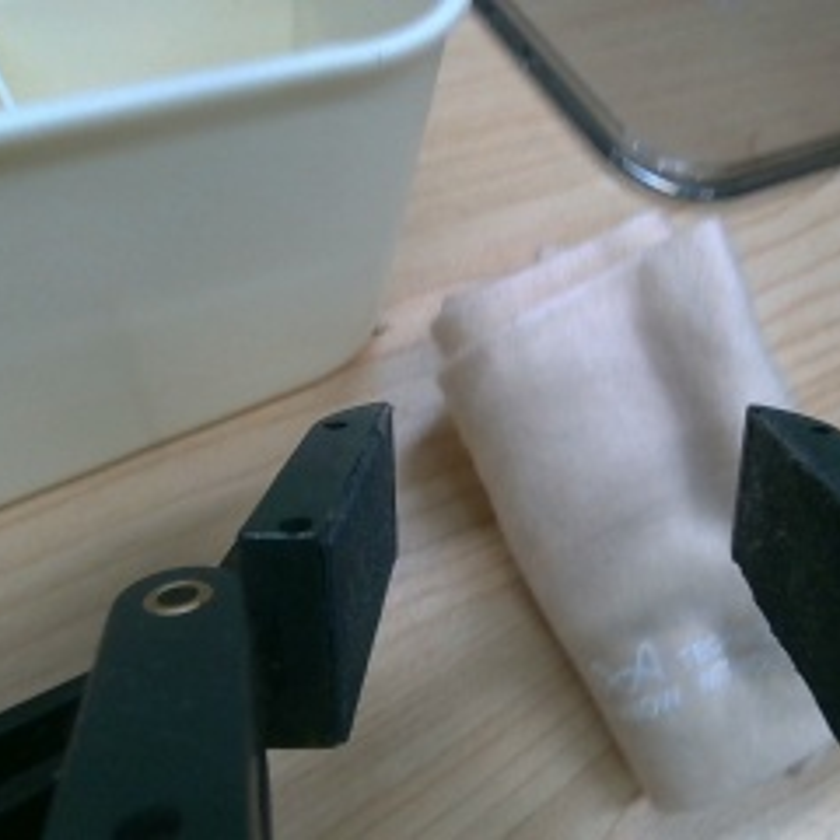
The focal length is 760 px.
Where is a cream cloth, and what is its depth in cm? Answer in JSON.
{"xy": [603, 351], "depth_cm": 11.8}
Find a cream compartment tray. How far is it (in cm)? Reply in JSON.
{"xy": [78, 183], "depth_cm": 8.0}
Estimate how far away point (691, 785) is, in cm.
12.0
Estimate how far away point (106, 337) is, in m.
0.103
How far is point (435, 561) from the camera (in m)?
0.141
